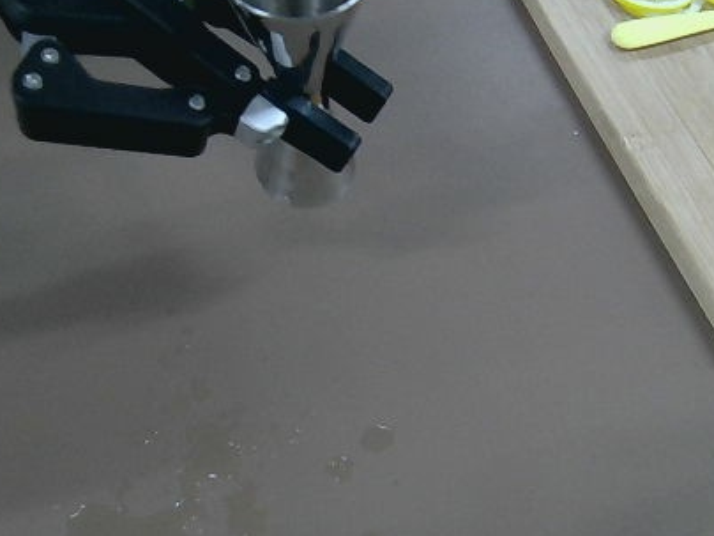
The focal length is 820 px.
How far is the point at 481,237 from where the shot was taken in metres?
0.447

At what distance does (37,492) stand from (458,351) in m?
0.205

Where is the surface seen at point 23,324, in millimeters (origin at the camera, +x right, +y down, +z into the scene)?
(-168, 29, 428)

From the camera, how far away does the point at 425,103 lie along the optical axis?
0.508m

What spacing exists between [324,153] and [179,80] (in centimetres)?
5.3

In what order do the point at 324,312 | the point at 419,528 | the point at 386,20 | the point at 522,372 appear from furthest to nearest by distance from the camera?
the point at 386,20
the point at 324,312
the point at 522,372
the point at 419,528

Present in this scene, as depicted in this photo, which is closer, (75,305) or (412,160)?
(75,305)

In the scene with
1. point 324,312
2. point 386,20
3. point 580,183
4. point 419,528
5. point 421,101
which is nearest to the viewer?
point 419,528

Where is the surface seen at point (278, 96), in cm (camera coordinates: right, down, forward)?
(-2.6, -5.7, 28.1)

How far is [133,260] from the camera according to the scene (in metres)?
0.449

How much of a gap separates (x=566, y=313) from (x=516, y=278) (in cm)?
3.3

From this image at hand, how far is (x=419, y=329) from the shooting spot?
415 millimetres

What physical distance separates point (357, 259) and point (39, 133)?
0.205 m

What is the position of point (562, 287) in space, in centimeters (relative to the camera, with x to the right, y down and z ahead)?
(10.9, 1.0, 42.6)

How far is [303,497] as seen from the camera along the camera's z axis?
14.47 inches

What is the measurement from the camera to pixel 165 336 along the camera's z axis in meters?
0.420

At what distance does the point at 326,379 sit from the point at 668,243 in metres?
0.198

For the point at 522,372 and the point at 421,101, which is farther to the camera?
the point at 421,101

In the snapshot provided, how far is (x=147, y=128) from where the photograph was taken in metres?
0.269

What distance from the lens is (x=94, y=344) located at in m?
0.420

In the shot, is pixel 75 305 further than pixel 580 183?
No

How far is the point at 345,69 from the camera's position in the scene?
11.32 inches

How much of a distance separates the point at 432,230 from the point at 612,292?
103 mm
